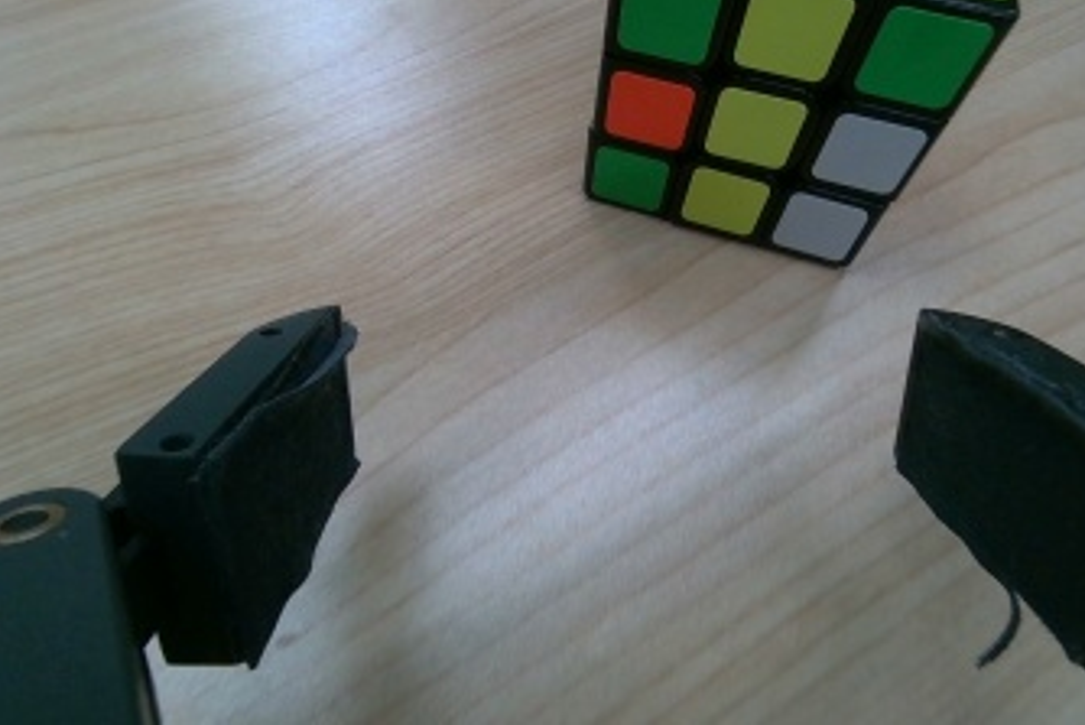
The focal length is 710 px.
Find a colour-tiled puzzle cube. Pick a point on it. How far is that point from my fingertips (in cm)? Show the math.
Where the fingertips would meet: pixel (617, 347), depth ≈ 11.2 cm
Colour-tiled puzzle cube: pixel (797, 53), depth ≈ 10.8 cm
Forward = object depth − fingertip depth = 10.8 − 11.2 = -0.4 cm
Right of the fingertips ≈ 2.7 cm
Down from the fingertips ≈ -4.5 cm
Straight-line distance = √(forward² + right² + down²) = √((-0.4)² + 2.7² + (-4.5)²) = 5.3 cm
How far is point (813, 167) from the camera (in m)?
0.123
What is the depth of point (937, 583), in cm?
10.9
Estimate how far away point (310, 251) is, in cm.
13.9
